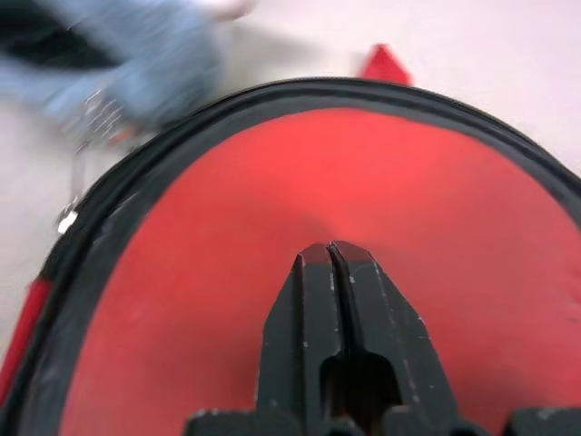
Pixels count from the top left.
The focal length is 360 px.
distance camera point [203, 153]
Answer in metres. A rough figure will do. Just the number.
0.12
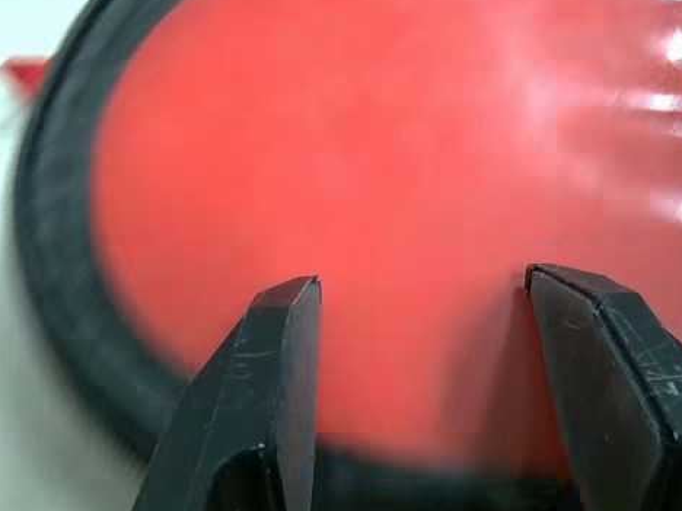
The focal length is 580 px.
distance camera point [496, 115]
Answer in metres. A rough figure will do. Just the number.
0.13
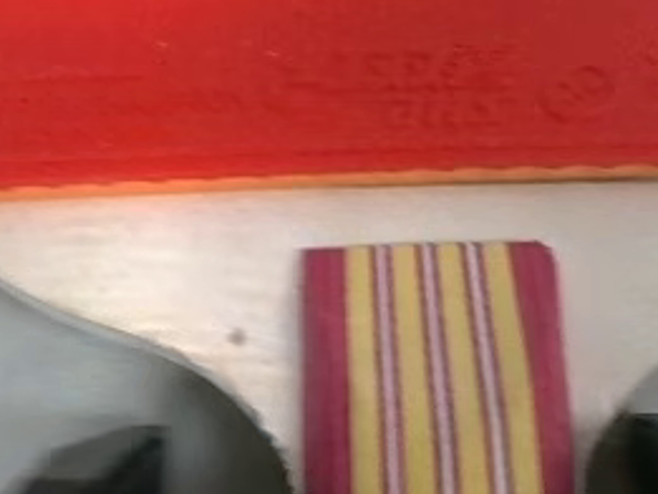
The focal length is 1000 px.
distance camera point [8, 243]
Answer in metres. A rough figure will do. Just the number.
0.10
